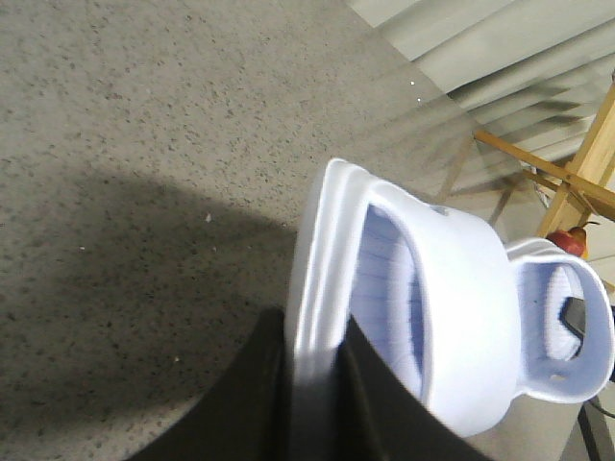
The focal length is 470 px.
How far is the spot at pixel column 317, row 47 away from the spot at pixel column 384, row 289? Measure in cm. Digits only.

34.7

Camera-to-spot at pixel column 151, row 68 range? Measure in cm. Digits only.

26.9

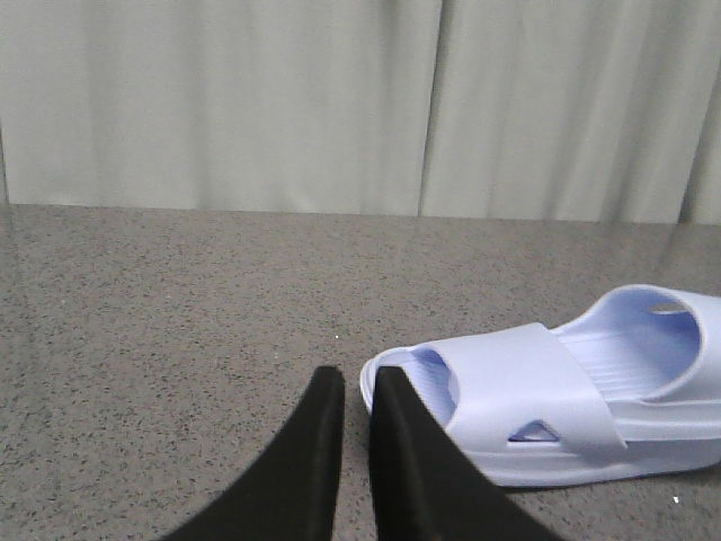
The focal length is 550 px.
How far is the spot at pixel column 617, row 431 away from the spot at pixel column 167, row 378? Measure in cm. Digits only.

26.5

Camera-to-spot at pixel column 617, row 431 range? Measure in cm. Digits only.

29.9

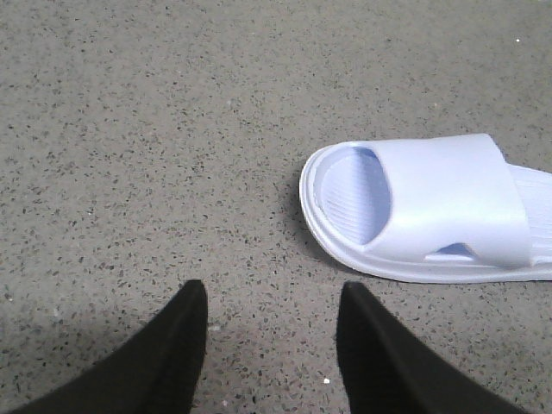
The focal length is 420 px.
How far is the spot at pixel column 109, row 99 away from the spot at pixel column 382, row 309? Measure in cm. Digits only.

24.7

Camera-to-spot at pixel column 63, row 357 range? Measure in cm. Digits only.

19.6

